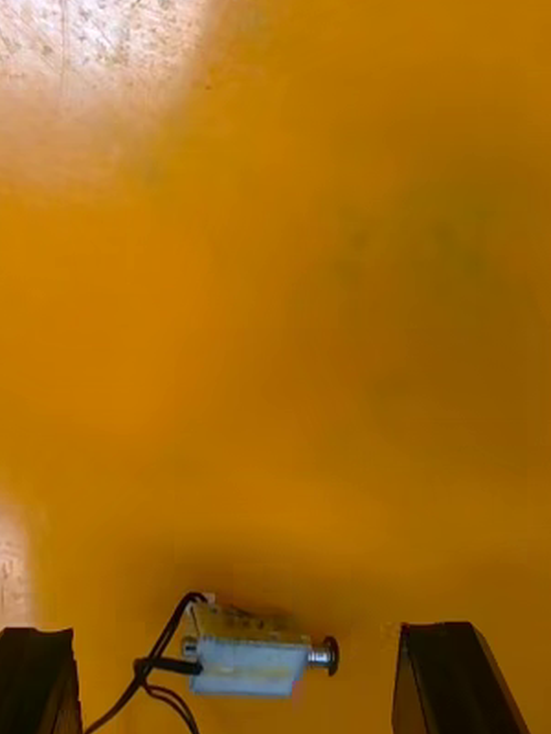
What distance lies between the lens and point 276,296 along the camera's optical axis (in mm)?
122

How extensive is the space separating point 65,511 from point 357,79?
91 millimetres

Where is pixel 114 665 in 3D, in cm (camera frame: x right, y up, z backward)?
(-3.1, -5.8, -14.4)

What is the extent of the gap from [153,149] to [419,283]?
49 mm

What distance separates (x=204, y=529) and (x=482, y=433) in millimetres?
53

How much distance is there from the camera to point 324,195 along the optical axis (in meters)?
0.12

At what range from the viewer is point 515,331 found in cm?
12.5

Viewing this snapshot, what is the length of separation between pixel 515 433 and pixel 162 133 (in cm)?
8.0

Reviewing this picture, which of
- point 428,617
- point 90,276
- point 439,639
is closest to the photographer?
point 439,639

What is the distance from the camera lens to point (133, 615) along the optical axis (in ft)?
0.46

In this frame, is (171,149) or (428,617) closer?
(171,149)

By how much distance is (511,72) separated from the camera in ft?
0.37

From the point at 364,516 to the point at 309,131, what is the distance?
0.227 feet

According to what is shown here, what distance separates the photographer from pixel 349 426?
12.9 cm

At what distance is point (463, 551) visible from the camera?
13.8 centimetres

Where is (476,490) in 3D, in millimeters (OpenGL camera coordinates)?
(36, -22, -134)

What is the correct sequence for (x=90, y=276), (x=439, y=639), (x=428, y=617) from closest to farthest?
(x=439, y=639), (x=90, y=276), (x=428, y=617)

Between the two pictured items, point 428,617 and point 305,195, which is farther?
point 428,617

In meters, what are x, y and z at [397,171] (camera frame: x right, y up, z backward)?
(0.020, 0.032, -0.116)

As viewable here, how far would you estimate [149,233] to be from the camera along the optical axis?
0.386 ft

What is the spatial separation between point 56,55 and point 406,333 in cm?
7.3

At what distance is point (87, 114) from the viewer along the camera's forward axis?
112mm
